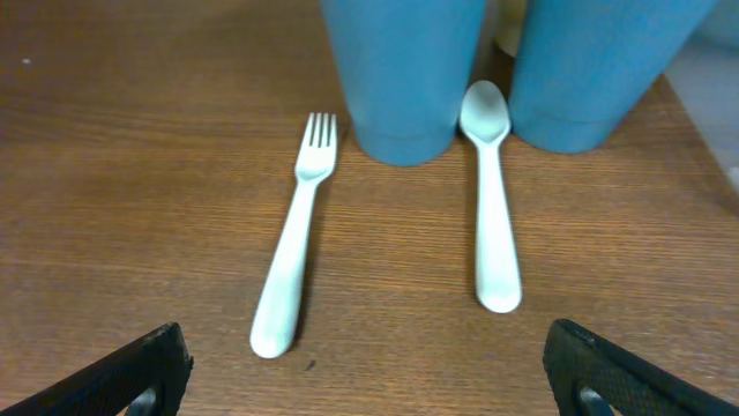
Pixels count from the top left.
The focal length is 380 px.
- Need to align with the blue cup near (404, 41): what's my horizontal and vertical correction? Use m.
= 0.016 to the right / 0.066 up
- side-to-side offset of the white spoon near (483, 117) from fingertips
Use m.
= 0.076 to the right
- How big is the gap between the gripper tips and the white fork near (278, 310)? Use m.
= 0.111
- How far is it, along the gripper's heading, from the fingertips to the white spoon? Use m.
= 0.183
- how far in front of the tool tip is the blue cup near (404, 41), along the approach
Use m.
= 0.114
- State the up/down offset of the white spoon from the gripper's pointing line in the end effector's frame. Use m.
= 0.017 up
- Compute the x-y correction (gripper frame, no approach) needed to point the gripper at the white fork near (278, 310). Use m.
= 0.047 to the left / 0.061 down
